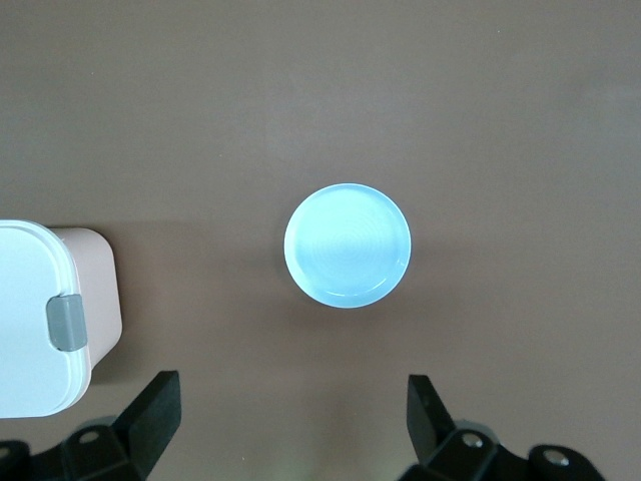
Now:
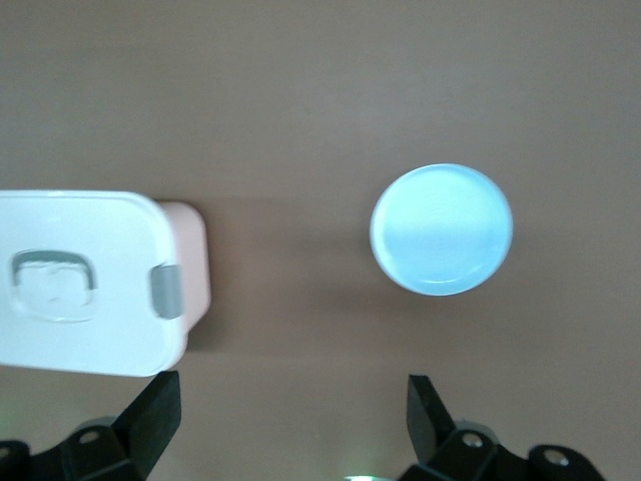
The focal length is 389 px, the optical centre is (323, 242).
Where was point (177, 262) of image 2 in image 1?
[79, 290]
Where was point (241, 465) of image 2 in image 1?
out of view
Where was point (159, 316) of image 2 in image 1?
[60, 348]
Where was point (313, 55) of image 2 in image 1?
[219, 81]
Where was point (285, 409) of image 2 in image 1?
[209, 434]
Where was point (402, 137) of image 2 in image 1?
[308, 159]
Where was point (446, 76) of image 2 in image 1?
[345, 103]
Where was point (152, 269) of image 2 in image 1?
[50, 299]
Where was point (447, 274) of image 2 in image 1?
[358, 286]
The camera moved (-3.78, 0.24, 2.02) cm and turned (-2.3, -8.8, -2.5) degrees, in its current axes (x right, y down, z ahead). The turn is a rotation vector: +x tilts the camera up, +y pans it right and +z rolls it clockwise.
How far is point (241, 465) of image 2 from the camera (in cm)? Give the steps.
In image 1: out of view, so can't triangulate
Depth ~ 69.5 cm
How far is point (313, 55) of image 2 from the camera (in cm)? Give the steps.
In image 1: (219, 81)
Lens distortion: small
Without the rotation = (219, 81) rotated by (2.3, 8.8, 2.5) degrees = (287, 64)
Disparity in x = 287 - 313 = -26 px
Pixels from centre = 287 - 323 = -36 px
Depth = (focal length * move right - pixels from centre * move ahead) / disparity = (389 * (-3.78) - (-36) * 2.02) / (-26) = (-1470.42 - (-72.72)) / (-26) = -1397.7 / (-26) = 53.8 cm
